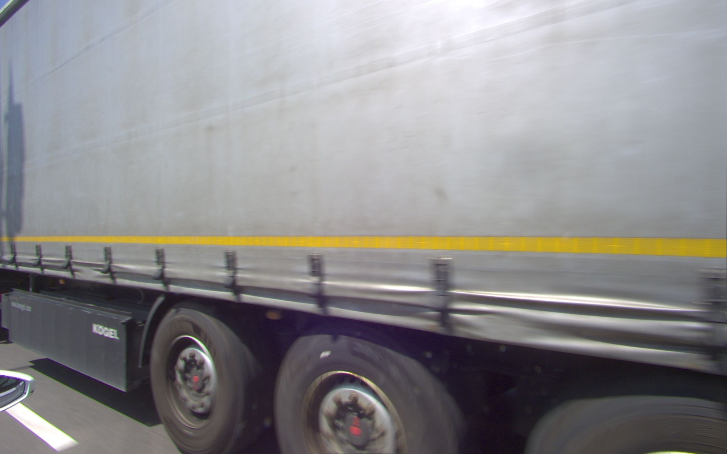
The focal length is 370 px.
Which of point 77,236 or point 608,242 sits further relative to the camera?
point 77,236

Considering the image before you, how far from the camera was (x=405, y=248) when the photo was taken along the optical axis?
1.51 m

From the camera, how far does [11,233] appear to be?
4157 mm

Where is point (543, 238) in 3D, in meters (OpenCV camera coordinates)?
(0.58, 0.01, 1.20)

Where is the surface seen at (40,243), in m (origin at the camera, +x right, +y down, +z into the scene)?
(-3.16, 0.09, 3.64)

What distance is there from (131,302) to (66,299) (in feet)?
2.71

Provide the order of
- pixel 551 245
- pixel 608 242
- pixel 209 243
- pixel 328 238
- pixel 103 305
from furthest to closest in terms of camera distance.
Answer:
pixel 103 305 > pixel 209 243 > pixel 328 238 > pixel 551 245 > pixel 608 242

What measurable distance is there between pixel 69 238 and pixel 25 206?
1.04 meters

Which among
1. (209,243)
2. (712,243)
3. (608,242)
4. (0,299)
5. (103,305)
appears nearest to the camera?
(712,243)

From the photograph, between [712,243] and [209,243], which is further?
[209,243]

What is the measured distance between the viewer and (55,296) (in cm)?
413

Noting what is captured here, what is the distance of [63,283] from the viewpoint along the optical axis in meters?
4.79

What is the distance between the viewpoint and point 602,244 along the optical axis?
1.26 m

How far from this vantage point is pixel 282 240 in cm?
186

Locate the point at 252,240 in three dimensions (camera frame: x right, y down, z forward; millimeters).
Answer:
(-600, 36, 2009)

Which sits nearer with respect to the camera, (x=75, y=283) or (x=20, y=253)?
(x=20, y=253)

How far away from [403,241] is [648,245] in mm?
823

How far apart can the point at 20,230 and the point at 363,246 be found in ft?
14.2

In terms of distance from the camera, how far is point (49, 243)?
3512 millimetres

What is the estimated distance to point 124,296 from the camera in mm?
3994

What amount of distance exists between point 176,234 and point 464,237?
72.9 inches

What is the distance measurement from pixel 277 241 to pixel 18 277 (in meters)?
5.69

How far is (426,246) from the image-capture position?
4.87 ft
